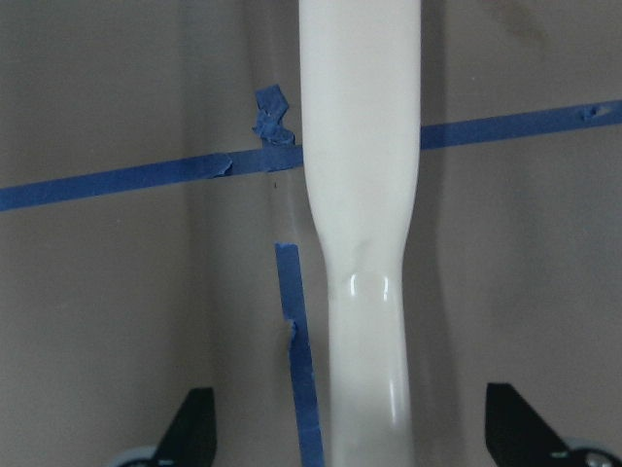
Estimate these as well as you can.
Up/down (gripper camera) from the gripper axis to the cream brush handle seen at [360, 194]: up
